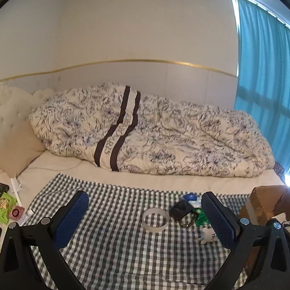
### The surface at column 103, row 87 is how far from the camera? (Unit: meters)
0.921 m

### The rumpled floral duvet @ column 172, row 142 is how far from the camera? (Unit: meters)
0.715 m

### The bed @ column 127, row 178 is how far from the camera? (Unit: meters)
0.576 m

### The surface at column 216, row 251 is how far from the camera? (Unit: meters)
0.263 m

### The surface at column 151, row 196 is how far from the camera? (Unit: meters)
0.478 m

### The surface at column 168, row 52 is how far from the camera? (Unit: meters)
1.053 m

